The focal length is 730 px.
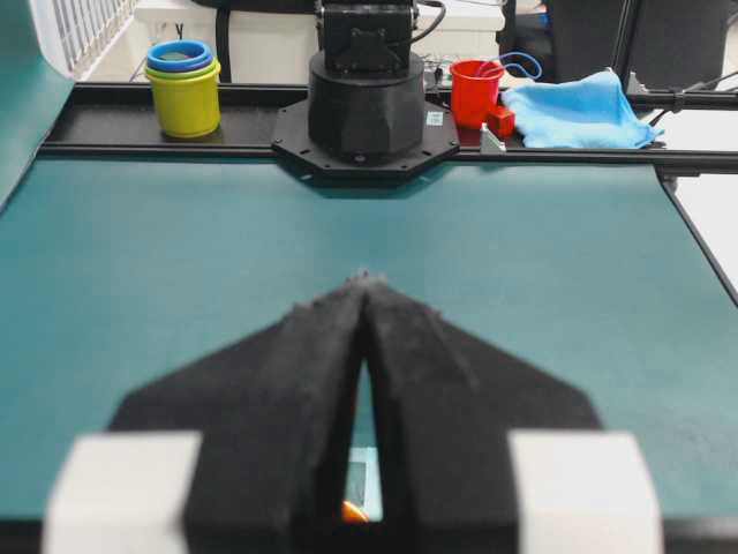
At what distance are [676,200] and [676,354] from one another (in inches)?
10.04

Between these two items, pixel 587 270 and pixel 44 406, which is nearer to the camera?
pixel 44 406

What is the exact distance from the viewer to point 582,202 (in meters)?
0.725

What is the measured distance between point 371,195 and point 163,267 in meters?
0.222

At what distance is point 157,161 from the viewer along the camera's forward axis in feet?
2.593

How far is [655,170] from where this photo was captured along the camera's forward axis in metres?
0.794

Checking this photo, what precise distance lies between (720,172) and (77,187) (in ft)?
2.203

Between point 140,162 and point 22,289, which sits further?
point 140,162

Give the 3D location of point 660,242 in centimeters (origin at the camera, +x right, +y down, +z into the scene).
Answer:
(27.5, -2.6, 66.1)

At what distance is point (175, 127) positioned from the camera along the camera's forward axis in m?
0.816

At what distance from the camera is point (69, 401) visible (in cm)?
47.4

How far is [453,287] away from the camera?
0.593 m

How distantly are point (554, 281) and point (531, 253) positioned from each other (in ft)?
0.147

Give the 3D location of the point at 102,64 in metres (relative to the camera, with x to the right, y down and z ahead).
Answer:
(-0.431, -0.353, 1.241)

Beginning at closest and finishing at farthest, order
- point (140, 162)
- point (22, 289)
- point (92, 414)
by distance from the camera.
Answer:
point (92, 414) < point (22, 289) < point (140, 162)

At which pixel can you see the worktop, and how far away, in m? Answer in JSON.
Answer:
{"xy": [140, 266], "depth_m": 0.613}

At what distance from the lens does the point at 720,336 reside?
542 millimetres

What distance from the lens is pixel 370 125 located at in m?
0.696
